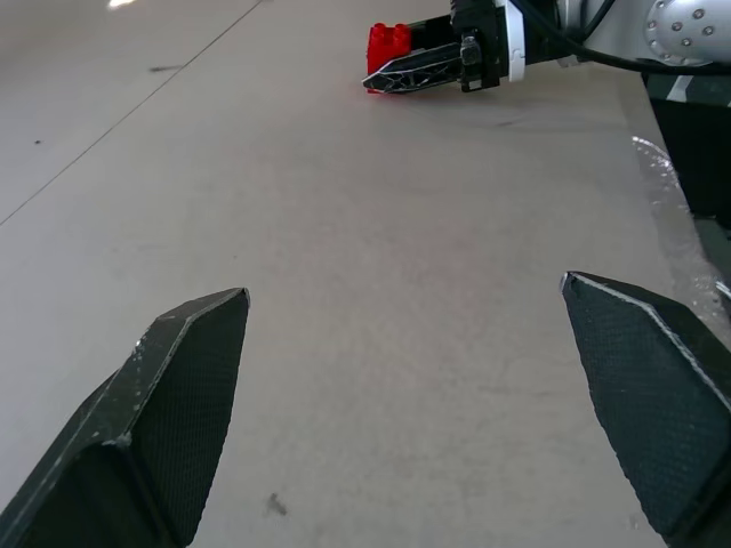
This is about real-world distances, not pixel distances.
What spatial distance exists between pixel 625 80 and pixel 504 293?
256 millimetres

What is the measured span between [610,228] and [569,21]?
13.8 cm

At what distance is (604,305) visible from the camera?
86 mm

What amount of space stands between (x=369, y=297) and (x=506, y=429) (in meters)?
0.088

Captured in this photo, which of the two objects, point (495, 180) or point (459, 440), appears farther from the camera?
point (495, 180)

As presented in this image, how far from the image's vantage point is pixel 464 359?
19.9 cm

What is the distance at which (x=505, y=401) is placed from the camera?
7.29 inches

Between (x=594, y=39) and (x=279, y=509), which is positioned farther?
(x=594, y=39)

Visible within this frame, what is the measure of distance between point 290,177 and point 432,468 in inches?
7.81

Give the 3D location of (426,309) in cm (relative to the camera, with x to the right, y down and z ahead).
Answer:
(2.9, 1.7, 21.8)

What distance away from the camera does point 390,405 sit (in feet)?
0.610

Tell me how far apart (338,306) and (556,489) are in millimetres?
119

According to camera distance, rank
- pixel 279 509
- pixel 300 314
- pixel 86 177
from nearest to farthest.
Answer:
pixel 279 509, pixel 300 314, pixel 86 177

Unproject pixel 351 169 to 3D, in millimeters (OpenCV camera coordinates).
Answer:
(-10, -70, 294)

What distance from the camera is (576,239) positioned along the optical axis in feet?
0.809

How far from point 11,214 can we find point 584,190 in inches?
14.04

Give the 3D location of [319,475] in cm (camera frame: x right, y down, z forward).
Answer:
(-1.7, 7.5, 16.8)

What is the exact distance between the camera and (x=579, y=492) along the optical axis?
16.0 cm

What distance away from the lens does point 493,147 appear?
304mm

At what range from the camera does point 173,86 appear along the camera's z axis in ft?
1.263

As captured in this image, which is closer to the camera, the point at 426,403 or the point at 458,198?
the point at 426,403

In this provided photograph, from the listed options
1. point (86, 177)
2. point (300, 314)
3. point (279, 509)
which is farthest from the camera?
point (86, 177)

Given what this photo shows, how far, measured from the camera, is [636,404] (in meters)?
0.075
